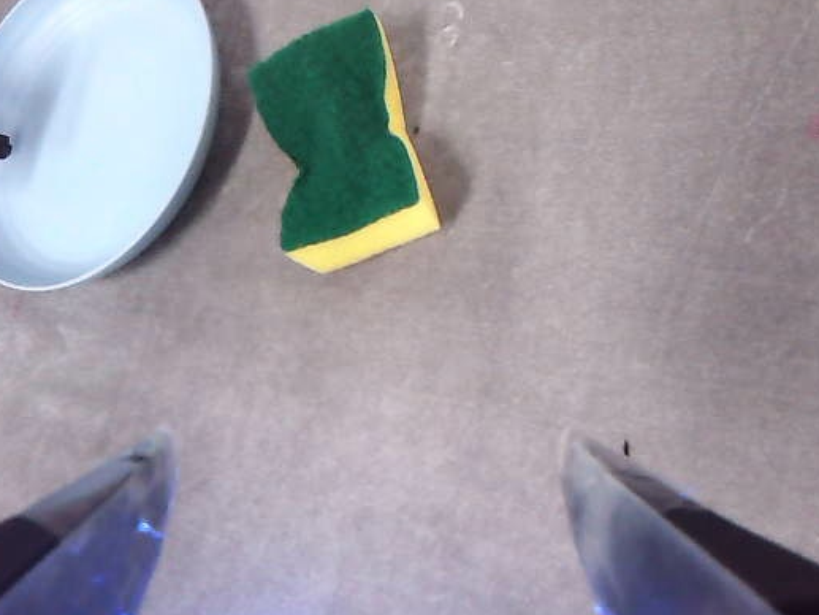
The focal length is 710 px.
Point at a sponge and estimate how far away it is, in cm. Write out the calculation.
Location: (360, 203)
Edges: (303, 37), (367, 257)
Apparent span = sqrt((367 - 303)**2 + (257 - 37)**2) = 229 px
Physical span ~ 10.2 cm
Distance = focal length * physical span / apparent span = 710 * 10.2 / 229 = 31.6 cm
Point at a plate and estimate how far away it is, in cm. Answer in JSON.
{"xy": [95, 73], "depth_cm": 42.3}
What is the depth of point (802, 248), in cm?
25.1
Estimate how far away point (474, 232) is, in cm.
30.6
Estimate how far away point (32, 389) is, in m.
0.408
